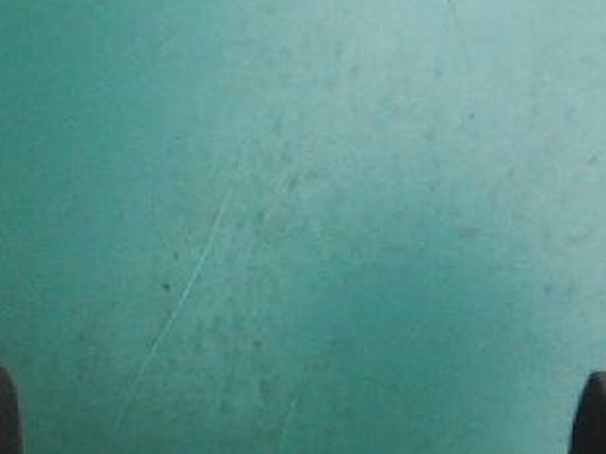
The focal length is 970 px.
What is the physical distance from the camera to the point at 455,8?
268 millimetres

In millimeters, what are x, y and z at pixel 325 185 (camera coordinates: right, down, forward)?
(6, -12, 272)

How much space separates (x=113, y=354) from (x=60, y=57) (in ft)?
0.288

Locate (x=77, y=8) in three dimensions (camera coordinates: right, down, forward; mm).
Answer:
(-66, -64, 281)

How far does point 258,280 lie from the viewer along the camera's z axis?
0.274m

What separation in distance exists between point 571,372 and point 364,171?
0.252 ft

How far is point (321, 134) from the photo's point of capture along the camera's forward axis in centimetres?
27.2

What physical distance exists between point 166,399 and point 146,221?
0.167ft

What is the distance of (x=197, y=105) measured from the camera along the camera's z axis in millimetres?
277

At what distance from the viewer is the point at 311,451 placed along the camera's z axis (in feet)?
0.892

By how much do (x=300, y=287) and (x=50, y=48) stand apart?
0.333 feet

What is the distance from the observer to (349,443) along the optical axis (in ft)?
0.888

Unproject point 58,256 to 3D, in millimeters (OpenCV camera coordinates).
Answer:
(-71, 9, 281)

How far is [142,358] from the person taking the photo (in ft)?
0.912

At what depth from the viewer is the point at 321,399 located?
0.272 m

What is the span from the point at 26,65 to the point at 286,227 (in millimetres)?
91

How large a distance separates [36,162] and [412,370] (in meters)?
0.123

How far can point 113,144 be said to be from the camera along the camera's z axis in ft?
0.917
